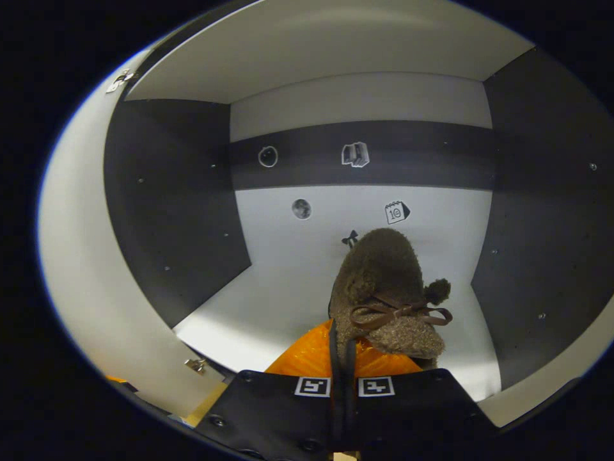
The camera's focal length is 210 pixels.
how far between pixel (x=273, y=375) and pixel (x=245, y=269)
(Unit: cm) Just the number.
41.5
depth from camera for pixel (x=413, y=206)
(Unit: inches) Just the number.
11.7
